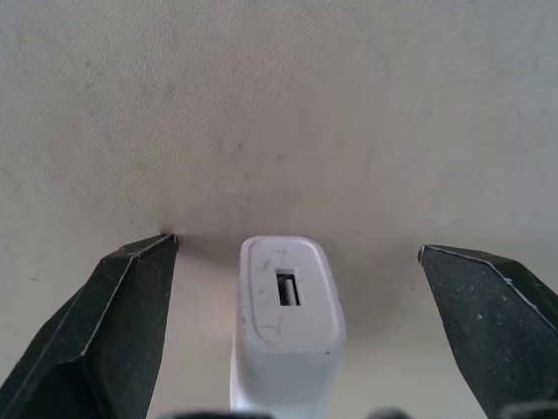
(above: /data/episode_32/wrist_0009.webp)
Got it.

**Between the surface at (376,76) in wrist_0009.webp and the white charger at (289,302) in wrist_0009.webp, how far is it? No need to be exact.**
5 centimetres

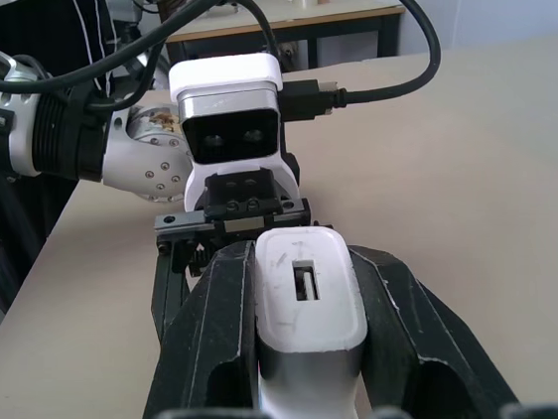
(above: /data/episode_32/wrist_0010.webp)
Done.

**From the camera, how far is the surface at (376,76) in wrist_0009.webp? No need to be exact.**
9 centimetres

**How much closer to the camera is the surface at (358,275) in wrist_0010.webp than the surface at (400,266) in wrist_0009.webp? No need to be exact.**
3 centimetres

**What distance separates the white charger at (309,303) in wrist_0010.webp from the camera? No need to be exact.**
8 centimetres

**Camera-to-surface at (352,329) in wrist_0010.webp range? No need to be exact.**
7 centimetres

